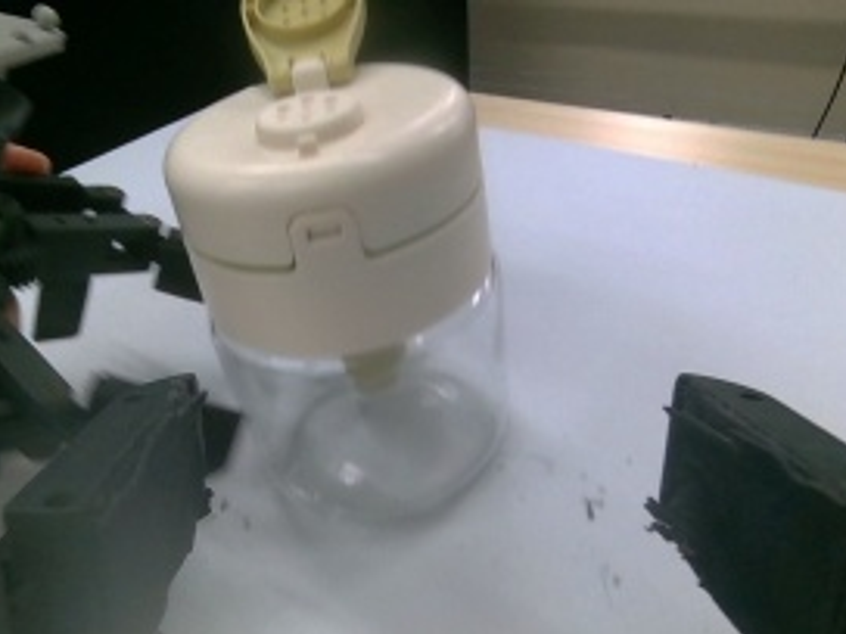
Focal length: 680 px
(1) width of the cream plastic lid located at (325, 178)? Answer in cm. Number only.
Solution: 7
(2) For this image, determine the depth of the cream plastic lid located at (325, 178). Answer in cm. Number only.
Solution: 14
